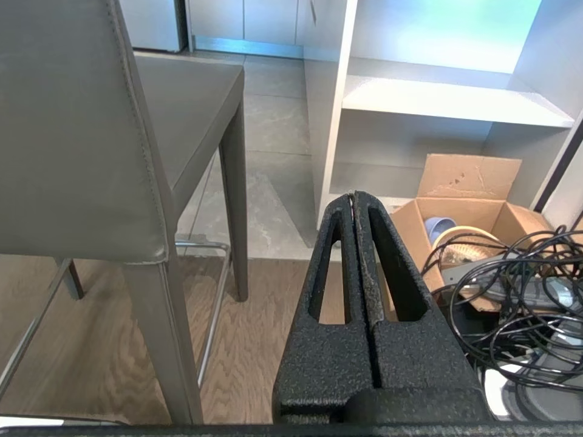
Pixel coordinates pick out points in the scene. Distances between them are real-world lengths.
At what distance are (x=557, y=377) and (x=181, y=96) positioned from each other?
0.64 m

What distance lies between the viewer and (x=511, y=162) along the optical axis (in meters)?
0.93

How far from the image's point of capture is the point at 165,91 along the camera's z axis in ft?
1.72

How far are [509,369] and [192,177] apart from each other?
0.52 m

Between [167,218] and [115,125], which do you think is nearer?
[115,125]

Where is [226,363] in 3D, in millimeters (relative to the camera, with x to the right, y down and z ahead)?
(-142, 319, 866)

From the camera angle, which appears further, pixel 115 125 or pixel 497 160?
pixel 497 160

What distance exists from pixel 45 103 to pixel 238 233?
23.92 inches

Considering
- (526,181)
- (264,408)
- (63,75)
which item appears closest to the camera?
(63,75)

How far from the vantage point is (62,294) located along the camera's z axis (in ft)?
3.26

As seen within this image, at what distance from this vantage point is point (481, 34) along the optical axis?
3.500 feet

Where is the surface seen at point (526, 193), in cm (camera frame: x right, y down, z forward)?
(66.3, -7.0, 104.1)

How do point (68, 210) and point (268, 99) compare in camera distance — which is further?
point (268, 99)

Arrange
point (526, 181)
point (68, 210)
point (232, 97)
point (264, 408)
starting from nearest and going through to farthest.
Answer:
point (68, 210), point (232, 97), point (264, 408), point (526, 181)

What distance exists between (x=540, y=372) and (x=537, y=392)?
0.04 metres

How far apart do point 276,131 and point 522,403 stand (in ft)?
4.79

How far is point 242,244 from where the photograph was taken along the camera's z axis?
87.3cm

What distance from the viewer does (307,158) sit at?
159.2cm

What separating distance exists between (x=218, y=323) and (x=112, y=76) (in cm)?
78.1

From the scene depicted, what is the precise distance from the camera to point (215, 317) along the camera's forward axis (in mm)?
955

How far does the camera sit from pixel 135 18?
7.878 feet

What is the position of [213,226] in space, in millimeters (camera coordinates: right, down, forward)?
(-238, 22, 1226)

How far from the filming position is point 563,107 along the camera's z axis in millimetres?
910
